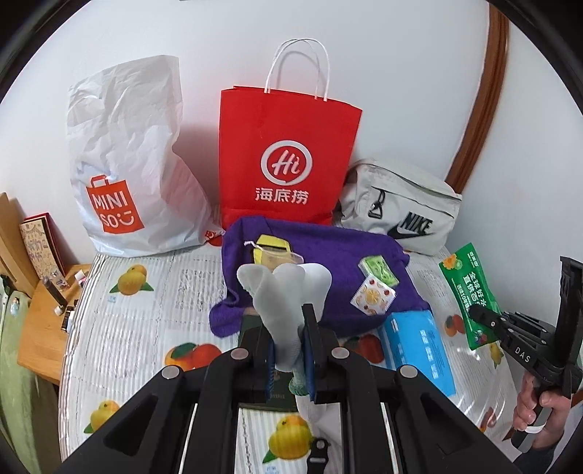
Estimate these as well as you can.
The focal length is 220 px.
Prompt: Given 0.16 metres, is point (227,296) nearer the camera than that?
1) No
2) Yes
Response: 1)

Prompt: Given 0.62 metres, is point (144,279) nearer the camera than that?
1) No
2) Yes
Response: 2)

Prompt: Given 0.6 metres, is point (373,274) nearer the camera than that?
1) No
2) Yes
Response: 2)

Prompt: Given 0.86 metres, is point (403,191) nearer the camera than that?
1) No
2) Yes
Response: 2)

